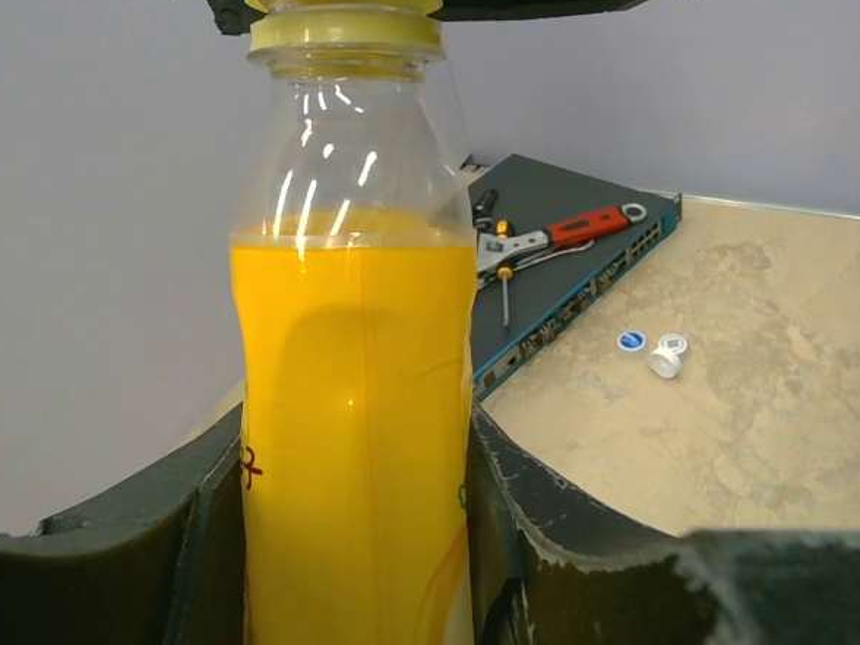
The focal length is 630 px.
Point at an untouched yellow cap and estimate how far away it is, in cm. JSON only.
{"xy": [370, 15], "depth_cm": 9.3}
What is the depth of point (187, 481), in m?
0.087
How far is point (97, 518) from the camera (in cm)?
7.4
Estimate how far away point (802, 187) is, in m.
0.820
